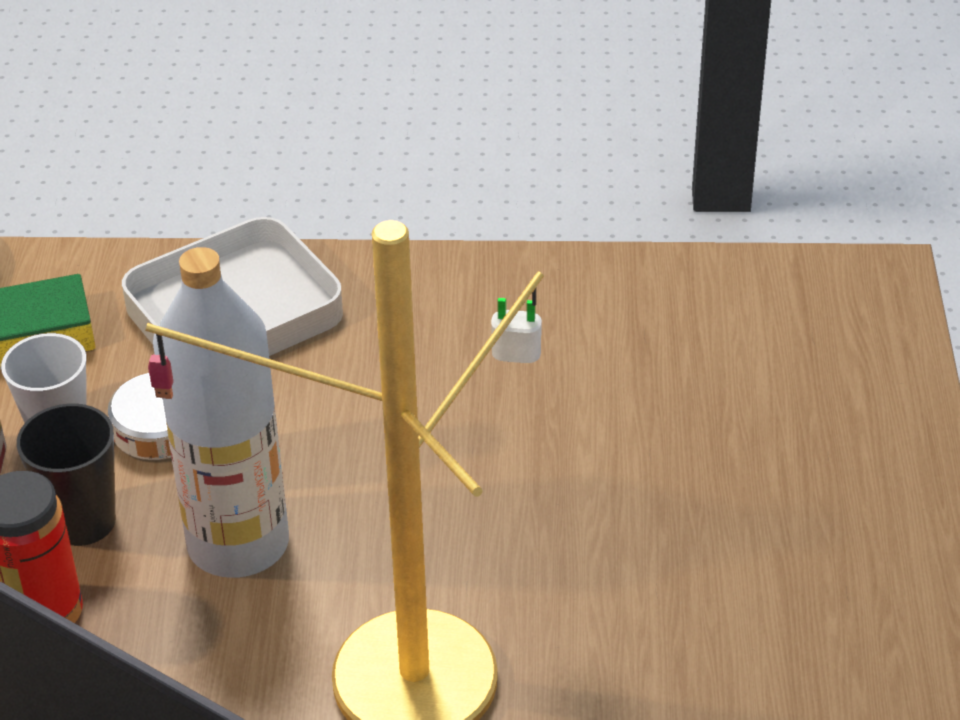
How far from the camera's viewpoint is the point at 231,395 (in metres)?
1.588

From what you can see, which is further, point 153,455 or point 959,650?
point 153,455

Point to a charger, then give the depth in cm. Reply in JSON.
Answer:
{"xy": [517, 335], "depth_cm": 155.0}

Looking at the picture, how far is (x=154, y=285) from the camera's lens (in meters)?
1.999

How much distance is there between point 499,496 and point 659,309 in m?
0.289

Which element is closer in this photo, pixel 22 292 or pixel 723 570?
pixel 723 570

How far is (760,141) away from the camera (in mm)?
3284

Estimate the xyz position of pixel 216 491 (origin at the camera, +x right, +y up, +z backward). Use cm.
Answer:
(-21.2, -10.6, -165.5)

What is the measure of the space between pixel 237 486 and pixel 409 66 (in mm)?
1893

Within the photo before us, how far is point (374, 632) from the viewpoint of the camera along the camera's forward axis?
1663mm

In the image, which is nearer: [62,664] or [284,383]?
[62,664]

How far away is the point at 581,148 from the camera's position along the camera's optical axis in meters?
3.276

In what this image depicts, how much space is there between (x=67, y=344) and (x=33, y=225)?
1373 mm

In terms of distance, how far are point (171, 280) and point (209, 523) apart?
0.392 m

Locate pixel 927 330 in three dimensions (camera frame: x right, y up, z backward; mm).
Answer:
(422, 28, -1941)

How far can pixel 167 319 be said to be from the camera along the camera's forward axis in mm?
1577

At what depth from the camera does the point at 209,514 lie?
1676 mm

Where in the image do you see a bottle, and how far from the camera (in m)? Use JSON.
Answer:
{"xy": [223, 426], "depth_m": 1.606}

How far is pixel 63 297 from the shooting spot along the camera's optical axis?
1933 millimetres
